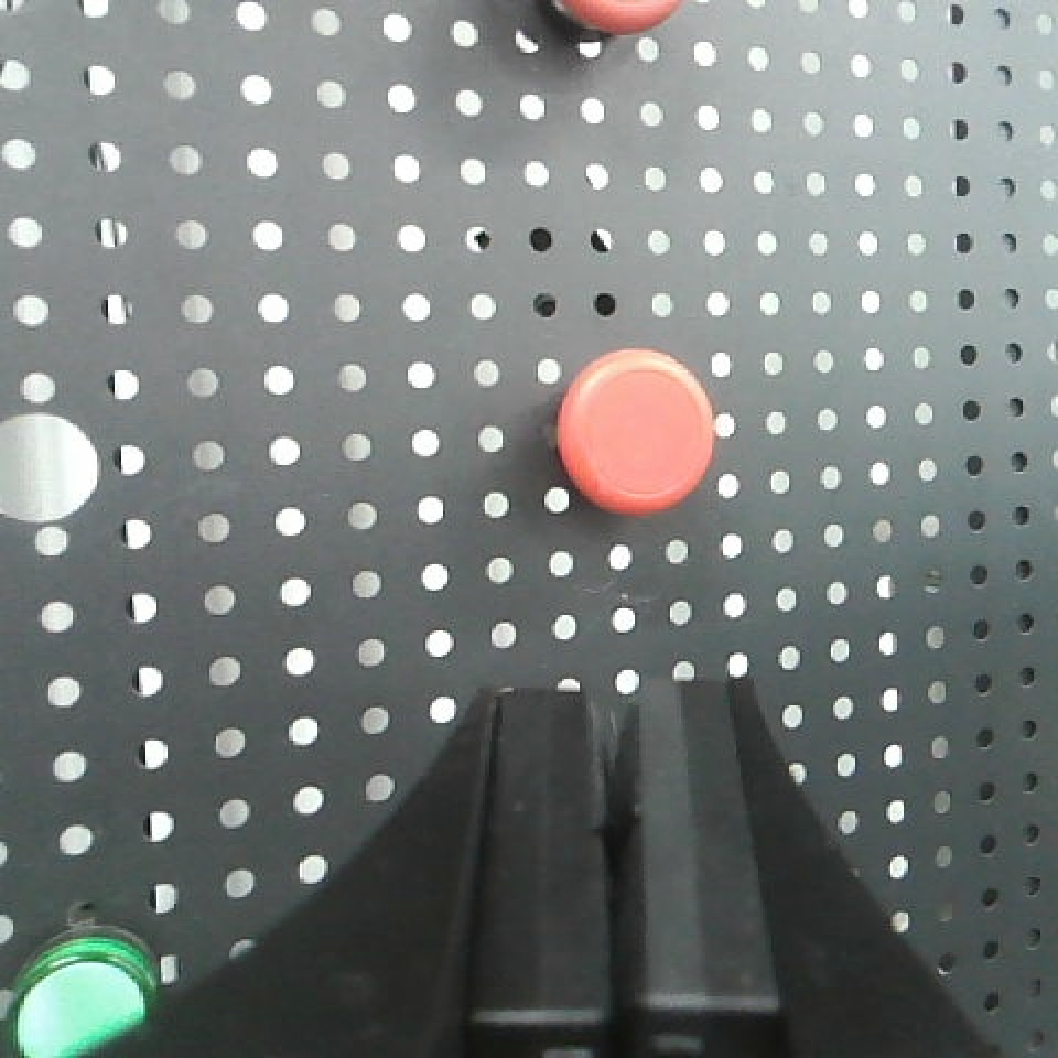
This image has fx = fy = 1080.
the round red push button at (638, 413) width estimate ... 0.037 m
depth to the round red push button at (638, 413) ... 0.246 m
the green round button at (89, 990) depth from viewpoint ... 0.218 m
